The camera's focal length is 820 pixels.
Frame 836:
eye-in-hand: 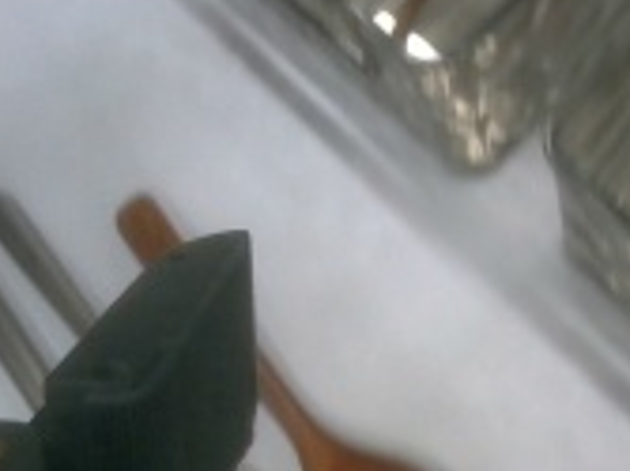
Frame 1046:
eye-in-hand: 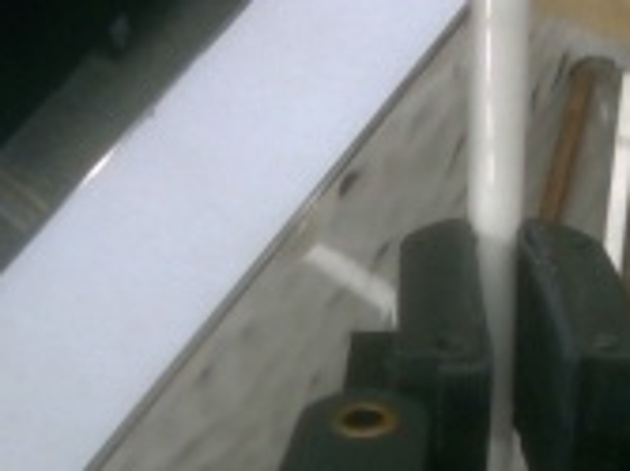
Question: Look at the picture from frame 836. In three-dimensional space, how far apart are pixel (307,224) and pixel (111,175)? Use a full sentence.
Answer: The direct distance between pixel (307,224) and pixel (111,175) works out to 0.077 metres.

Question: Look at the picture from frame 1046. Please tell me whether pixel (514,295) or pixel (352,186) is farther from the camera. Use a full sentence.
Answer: Seen from the camera, of pixel (514,295) and pixel (352,186) the further one is pixel (352,186).

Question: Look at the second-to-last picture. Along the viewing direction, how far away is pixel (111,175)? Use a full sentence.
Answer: The estimated depth of pixel (111,175) from the camera is 0.302 metres.

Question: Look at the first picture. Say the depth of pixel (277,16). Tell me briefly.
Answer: The distance between the lens and pixel (277,16) is 0.303 metres.

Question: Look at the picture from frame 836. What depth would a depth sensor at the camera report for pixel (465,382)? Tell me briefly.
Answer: The picture puts pixel (465,382) at a depth of 0.241 metres.

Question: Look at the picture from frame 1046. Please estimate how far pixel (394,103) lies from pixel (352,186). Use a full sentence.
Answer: A string stretched from pixel (394,103) to pixel (352,186) would measure 0.027 metres.

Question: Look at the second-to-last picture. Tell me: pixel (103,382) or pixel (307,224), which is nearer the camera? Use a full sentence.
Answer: Between pixel (103,382) and pixel (307,224), the one more in the foreground is pixel (103,382).

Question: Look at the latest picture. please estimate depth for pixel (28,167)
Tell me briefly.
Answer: Pixel (28,167) sits 1.287 metres from the camera.

